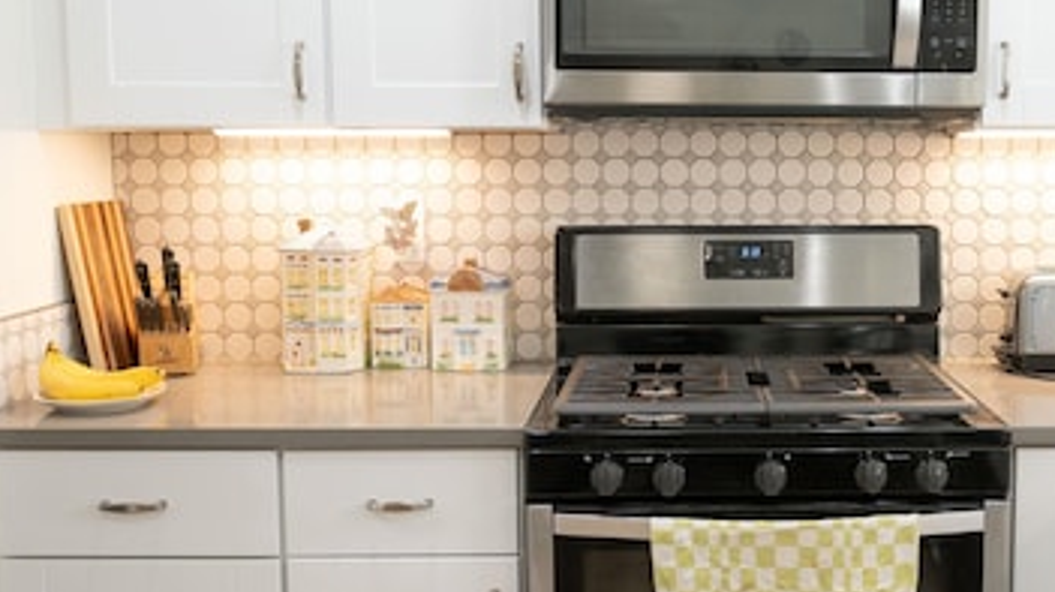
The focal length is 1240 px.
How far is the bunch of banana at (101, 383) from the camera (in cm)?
214.6
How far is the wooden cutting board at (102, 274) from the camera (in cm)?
245.1
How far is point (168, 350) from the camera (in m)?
2.482
